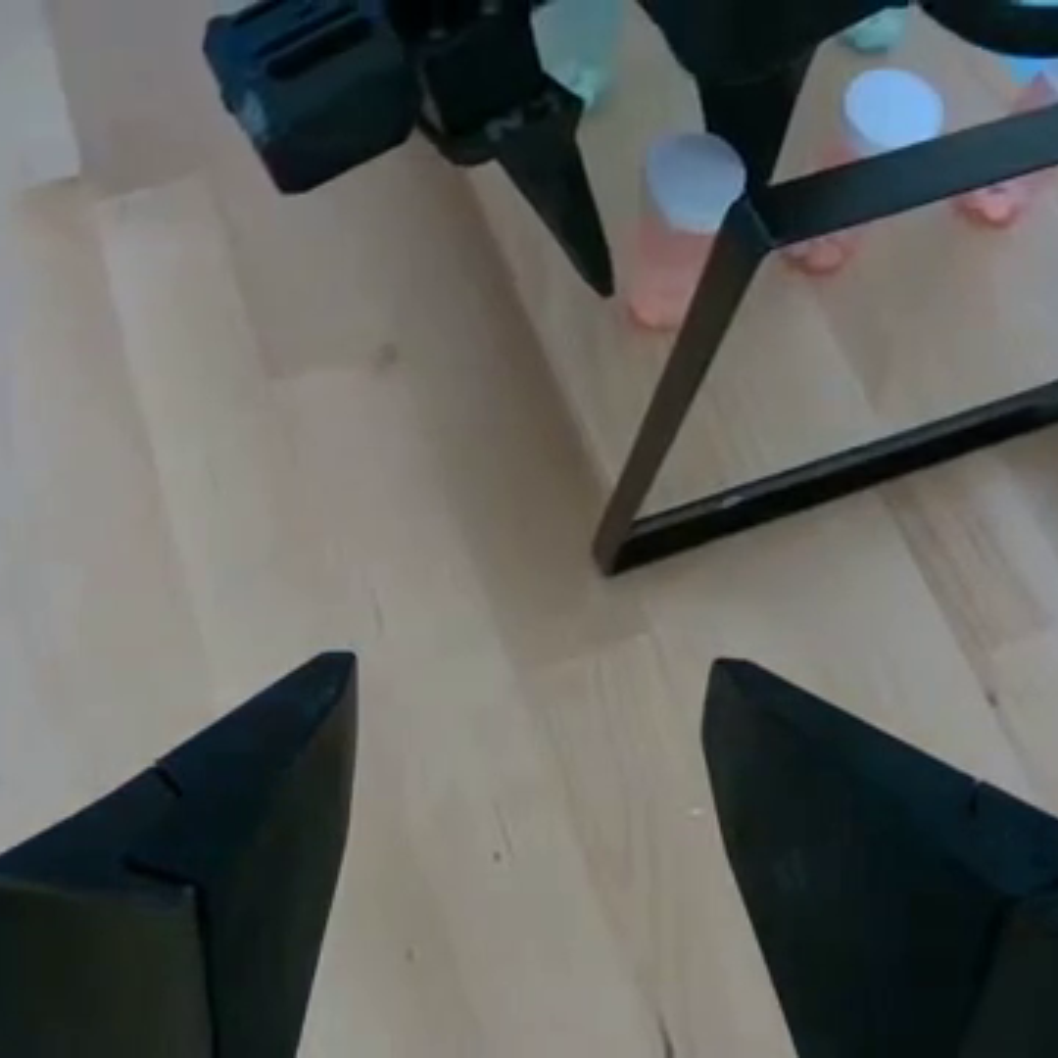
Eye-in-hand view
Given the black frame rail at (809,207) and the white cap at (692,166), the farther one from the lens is the white cap.
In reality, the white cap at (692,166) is 2.5 cm wide.
